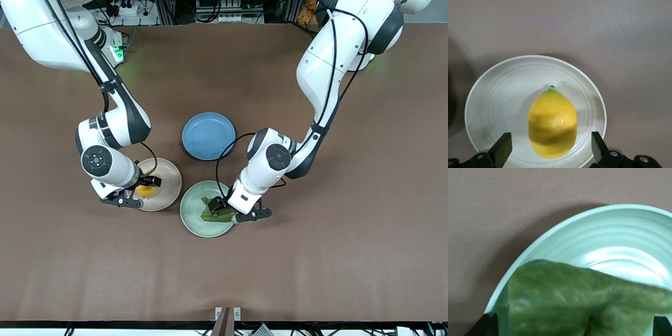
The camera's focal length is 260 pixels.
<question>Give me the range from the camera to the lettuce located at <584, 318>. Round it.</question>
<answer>16 cm, roughly.</answer>
